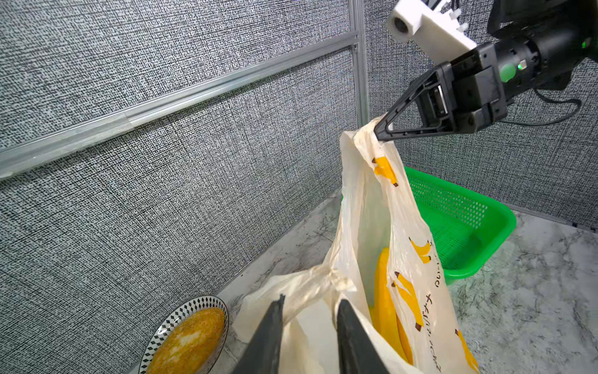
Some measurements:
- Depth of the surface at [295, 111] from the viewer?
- roughly 66.2 cm
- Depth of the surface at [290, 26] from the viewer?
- roughly 56.8 cm
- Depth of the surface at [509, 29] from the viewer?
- roughly 20.7 cm
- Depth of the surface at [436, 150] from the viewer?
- roughly 74.1 cm
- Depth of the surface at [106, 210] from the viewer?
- roughly 42.5 cm
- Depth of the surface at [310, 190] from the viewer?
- roughly 80.1 cm
